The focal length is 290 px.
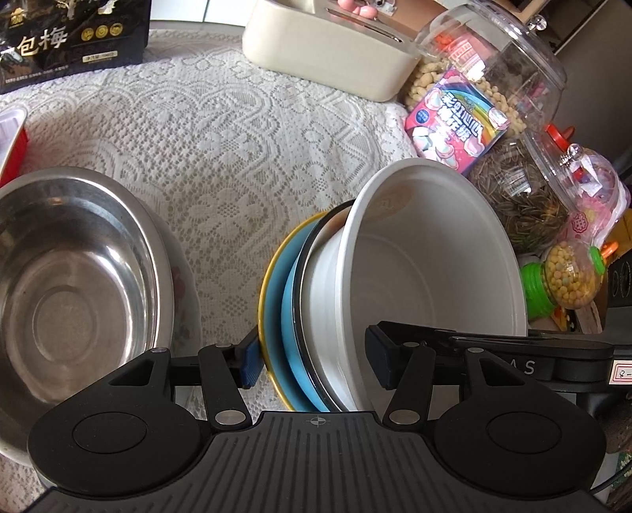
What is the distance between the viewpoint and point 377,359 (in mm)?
115

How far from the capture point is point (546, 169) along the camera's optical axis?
258mm

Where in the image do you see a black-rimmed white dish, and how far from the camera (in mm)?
(316, 299), 112 mm

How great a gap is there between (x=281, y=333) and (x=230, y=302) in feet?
0.320

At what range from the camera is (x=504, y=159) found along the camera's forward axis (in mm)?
306

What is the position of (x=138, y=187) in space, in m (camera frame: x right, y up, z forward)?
(-0.150, 0.061, 0.209)

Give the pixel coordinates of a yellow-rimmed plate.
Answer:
(263, 299)

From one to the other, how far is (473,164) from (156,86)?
0.411 m

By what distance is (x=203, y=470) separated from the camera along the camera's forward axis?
42mm

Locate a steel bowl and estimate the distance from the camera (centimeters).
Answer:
(75, 292), 15.2 centimeters

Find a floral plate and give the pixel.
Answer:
(185, 299)

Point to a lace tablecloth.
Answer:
[236, 150]

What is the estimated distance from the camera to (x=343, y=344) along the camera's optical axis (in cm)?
9.3

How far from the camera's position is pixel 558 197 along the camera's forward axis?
0.863ft

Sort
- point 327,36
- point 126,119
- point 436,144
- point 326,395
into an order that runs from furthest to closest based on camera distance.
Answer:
point 436,144, point 327,36, point 126,119, point 326,395

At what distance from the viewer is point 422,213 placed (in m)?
0.164

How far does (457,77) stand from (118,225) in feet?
1.365

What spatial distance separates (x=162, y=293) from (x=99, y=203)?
0.075 m

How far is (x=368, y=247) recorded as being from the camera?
0.584 feet

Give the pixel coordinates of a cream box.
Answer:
[327,51]

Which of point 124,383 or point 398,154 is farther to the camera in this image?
point 398,154

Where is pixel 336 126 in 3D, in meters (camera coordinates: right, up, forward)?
(0.024, 0.166, 0.338)

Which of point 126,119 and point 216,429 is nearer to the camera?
point 216,429
